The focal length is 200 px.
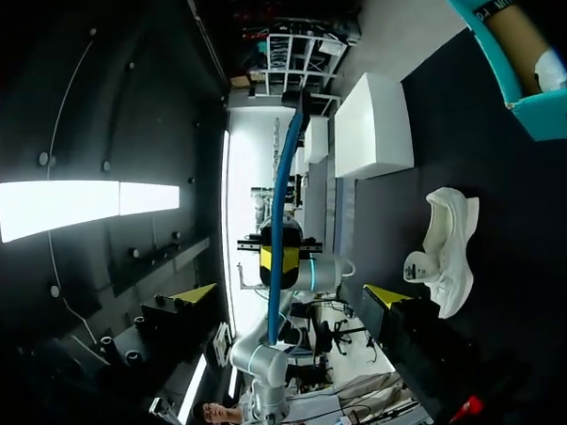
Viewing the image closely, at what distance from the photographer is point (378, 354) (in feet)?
5.372

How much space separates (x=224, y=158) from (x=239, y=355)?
481.4cm

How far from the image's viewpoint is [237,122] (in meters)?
4.825

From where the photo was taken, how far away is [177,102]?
327.3 cm

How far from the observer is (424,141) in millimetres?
421

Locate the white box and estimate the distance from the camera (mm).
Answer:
[371,125], 477 mm

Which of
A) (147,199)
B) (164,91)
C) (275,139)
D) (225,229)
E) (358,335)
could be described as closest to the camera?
(147,199)

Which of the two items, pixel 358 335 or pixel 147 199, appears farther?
pixel 358 335

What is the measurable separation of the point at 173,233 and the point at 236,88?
4060mm

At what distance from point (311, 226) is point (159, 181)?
9.536 feet

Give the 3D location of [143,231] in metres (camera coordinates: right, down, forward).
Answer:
(-2.310, 0.302, 2.650)

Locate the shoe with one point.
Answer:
(445, 251)

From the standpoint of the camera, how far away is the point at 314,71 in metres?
3.317

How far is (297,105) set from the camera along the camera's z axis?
4.042 m

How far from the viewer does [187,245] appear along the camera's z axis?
3.833m

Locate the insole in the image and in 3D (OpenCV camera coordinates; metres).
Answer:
[279, 221], at (-0.004, 0.009, 0.189)

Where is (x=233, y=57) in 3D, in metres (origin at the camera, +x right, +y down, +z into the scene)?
(-0.901, -2.701, 2.593)

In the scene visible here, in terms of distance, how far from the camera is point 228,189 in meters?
4.969

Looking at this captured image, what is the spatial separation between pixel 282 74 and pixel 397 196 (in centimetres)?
466.6
